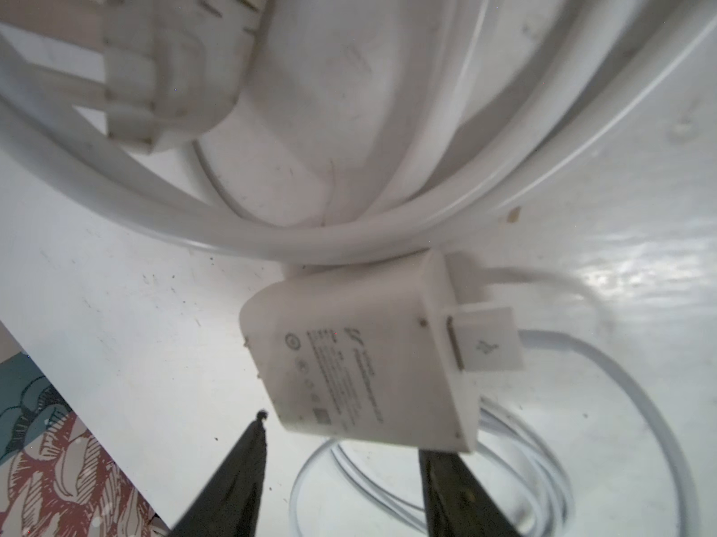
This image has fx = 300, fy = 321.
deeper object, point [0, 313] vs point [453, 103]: point [0, 313]
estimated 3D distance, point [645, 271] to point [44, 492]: 21 inches
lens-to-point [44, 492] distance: 13 inches
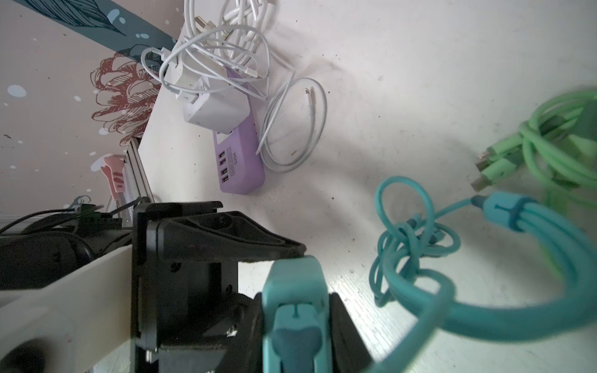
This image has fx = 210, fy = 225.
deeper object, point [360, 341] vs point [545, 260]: point [545, 260]
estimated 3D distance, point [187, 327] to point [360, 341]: 5 inches
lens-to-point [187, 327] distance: 5 inches
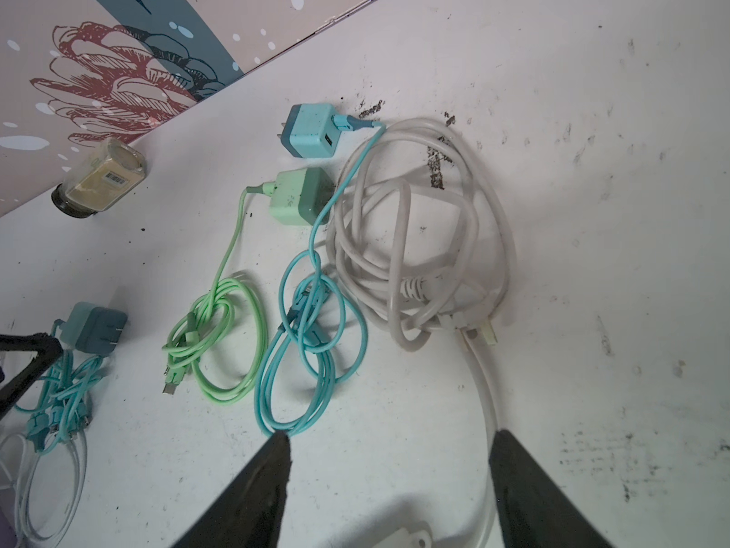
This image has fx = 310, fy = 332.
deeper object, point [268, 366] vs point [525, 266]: point [268, 366]
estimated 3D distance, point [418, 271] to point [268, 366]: 5 inches
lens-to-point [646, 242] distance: 6 inches
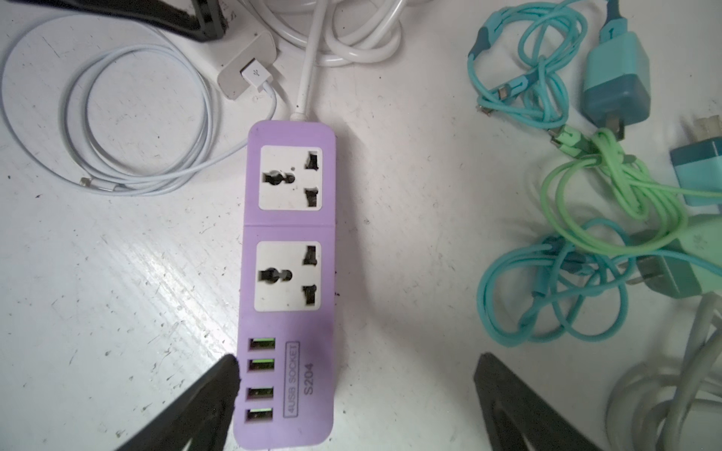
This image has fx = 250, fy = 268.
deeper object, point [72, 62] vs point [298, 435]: point [72, 62]
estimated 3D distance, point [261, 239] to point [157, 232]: 3 inches
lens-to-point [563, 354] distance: 7 inches
